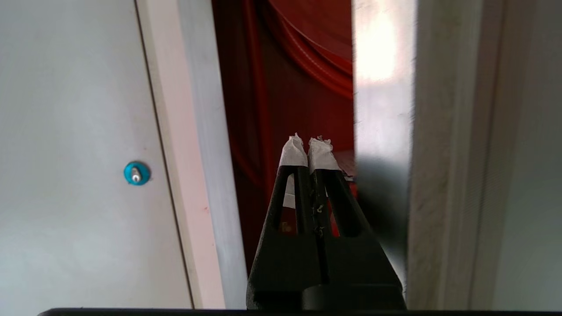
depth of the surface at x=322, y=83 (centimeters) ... 46.0
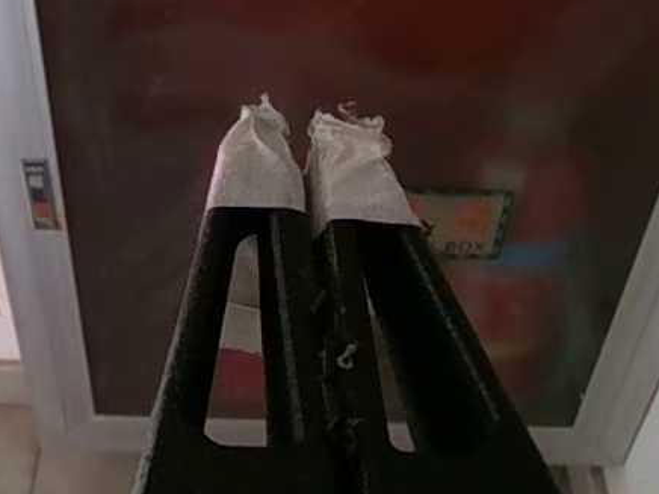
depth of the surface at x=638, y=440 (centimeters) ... 116.8
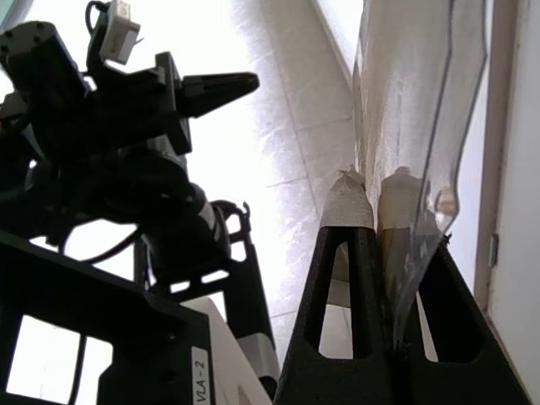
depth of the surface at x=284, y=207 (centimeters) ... 206.9
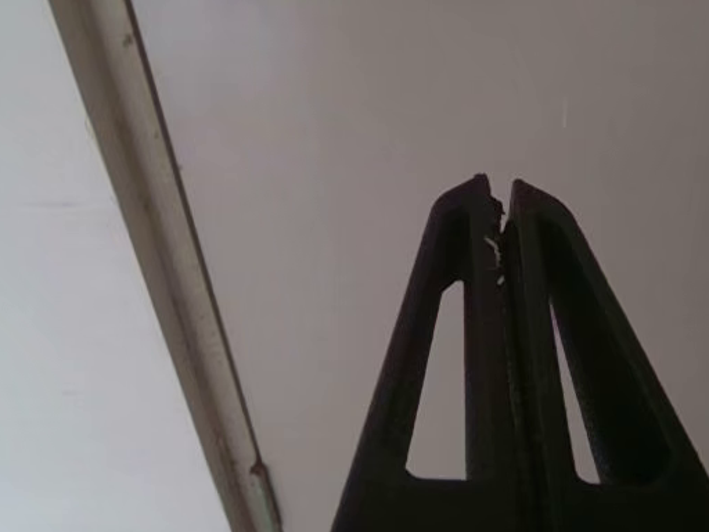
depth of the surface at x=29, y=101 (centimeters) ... 55.6
